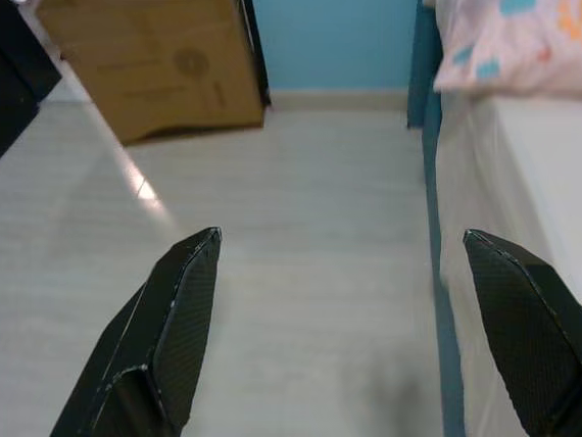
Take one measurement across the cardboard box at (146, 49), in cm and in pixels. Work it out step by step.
True size ≈ 42.0 cm
Edges: (67, 60), (248, 36)
Size in pixels = √((248 − 67)² + (60 − 36)²) = 183 px
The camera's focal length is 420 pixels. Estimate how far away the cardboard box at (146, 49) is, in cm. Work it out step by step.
Distance = focal length × true size ÷ size in pixels = 420 × 42.0 ÷ 183 = 96.4 cm
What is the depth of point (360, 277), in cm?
88.2
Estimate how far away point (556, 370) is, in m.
0.072
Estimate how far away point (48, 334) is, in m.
0.818
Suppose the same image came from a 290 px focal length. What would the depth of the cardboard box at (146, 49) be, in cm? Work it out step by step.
Distance = focal length × true size ÷ size in pixels = 290 × 42.0 ÷ 183 = 66.6 cm
